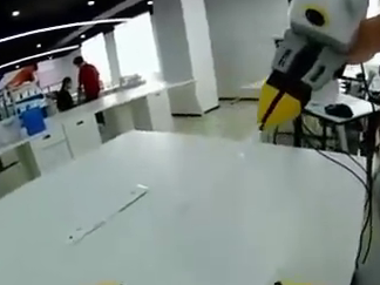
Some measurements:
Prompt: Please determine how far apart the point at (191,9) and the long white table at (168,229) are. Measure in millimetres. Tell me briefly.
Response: Estimated: 4197 millimetres.

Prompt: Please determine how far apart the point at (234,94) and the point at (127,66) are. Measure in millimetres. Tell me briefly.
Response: Estimated: 2768 millimetres.

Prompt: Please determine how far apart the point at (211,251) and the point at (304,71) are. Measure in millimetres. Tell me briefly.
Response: Estimated: 365 millimetres.

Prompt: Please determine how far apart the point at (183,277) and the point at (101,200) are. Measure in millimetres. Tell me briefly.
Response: Estimated: 413 millimetres.

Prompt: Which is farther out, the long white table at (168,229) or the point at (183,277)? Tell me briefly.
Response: My answer is the long white table at (168,229).

